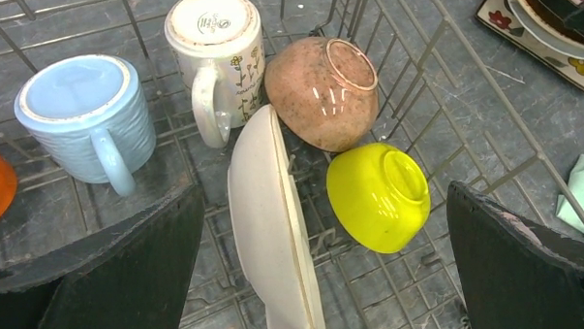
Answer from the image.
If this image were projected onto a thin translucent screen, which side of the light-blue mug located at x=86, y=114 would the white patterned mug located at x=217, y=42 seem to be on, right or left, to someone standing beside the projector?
Right
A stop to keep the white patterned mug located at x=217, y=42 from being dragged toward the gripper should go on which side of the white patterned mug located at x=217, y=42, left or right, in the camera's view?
Right
